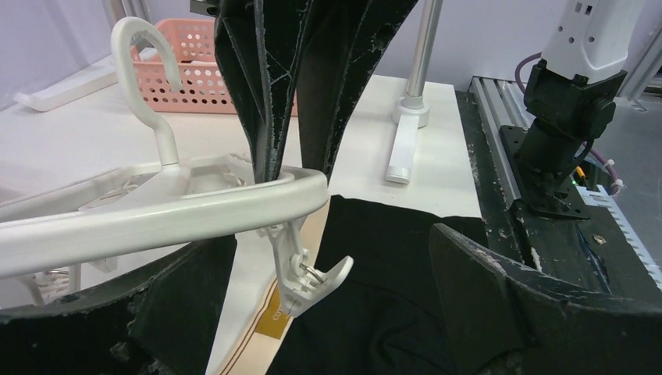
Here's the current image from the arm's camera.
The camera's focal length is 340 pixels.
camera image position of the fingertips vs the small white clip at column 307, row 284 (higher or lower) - higher
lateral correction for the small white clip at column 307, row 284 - left
